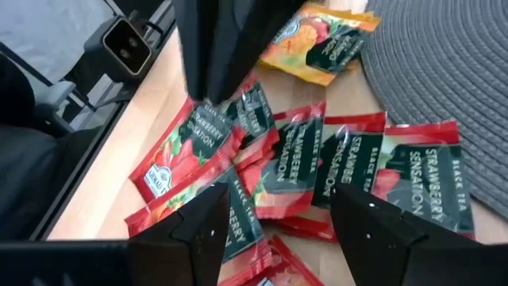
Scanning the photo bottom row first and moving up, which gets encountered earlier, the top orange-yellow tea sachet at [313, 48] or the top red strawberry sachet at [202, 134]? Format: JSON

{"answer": "the top red strawberry sachet"}

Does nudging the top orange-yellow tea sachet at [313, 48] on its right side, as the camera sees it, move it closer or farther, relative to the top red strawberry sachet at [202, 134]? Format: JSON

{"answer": "closer"}

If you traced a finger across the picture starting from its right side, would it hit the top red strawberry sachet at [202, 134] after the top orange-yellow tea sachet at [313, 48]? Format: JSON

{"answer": "yes"}

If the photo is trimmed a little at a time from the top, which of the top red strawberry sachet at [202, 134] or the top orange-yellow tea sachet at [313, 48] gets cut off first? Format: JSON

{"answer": "the top orange-yellow tea sachet"}

